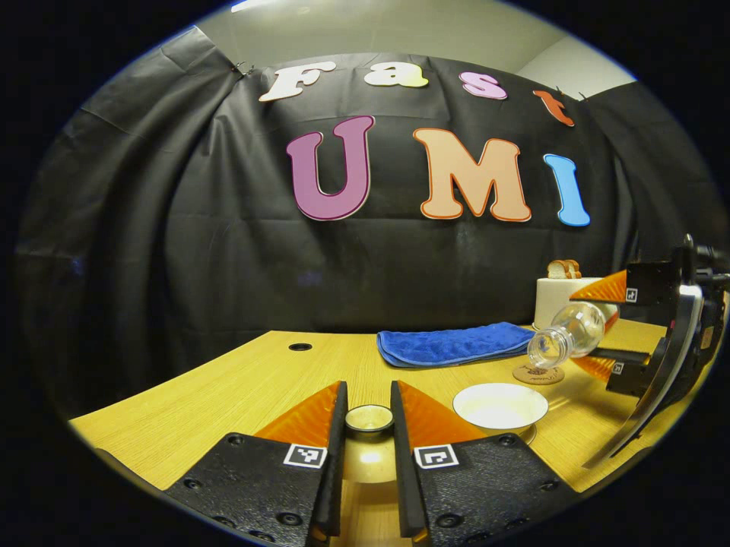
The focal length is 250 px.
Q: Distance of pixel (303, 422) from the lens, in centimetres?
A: Maybe 9.1cm.
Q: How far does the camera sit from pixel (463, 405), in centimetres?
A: It's roughly 15.9cm from the lens.
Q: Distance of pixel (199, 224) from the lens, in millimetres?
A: Looks like 507mm.
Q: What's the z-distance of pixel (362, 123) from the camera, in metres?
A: Maybe 0.503m.
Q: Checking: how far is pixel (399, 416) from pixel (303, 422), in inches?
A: It comes to 1.8in.
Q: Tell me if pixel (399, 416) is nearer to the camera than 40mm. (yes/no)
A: No.
